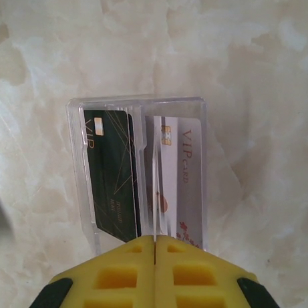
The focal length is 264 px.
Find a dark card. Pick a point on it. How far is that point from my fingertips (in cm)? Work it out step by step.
Where the fingertips would meet: pixel (156, 249), depth ≈ 9.3 cm
Dark card: pixel (112, 181), depth ≈ 16.4 cm
Ahead = object depth - fingertip depth = 16.4 - 9.3 = 7.1 cm
Right of the fingertips ≈ -2.7 cm
Down from the fingertips ≈ -1.6 cm
Total distance = sqrt(ahead^2 + right^2 + down^2) = sqrt(7.1^2 + (-2.7)^2 + (-1.6)^2) = 7.8 cm
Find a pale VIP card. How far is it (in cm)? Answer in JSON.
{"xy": [184, 181], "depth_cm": 13.9}
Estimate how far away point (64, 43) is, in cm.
17.8
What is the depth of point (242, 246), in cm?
22.6
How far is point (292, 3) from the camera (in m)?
0.185
